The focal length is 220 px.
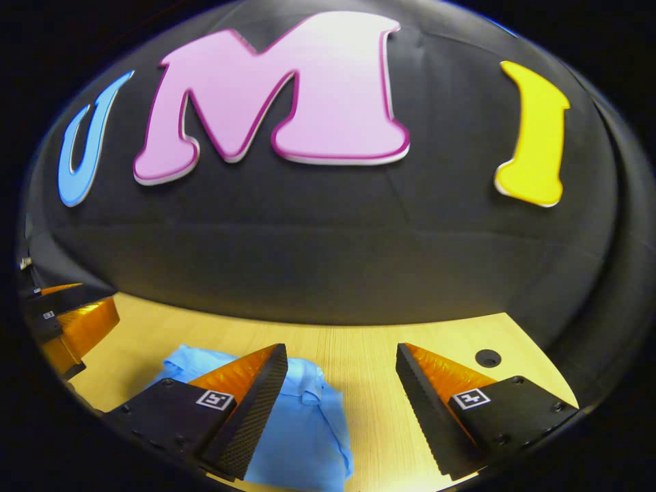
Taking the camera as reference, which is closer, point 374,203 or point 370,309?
point 374,203

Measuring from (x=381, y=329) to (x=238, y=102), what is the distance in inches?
17.83

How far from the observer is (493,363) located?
0.235 meters

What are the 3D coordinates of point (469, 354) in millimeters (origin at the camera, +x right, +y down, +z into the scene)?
(239, 212, 274)

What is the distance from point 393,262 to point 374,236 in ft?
0.180

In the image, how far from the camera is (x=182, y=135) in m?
0.187

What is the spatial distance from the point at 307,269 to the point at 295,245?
0.149ft

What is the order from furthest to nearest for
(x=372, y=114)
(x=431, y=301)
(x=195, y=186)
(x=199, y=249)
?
(x=431, y=301)
(x=199, y=249)
(x=195, y=186)
(x=372, y=114)

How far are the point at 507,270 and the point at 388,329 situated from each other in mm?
255

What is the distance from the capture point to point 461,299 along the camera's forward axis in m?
0.328

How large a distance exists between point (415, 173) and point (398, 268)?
148 mm

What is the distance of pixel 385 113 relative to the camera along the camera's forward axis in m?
0.188

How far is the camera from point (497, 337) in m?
0.295

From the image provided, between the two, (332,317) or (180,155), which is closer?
(180,155)

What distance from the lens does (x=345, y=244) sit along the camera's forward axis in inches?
10.65

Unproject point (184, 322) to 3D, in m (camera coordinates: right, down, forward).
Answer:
(-0.315, 0.183, 0.373)

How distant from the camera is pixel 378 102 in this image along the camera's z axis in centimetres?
18.2

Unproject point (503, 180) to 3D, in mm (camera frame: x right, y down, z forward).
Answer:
(234, -103, 213)

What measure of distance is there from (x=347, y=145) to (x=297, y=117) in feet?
0.209

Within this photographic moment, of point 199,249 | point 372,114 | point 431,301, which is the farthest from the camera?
point 431,301

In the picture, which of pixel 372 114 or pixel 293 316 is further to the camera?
pixel 293 316

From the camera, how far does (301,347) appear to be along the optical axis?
33.4cm

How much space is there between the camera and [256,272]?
0.302 m
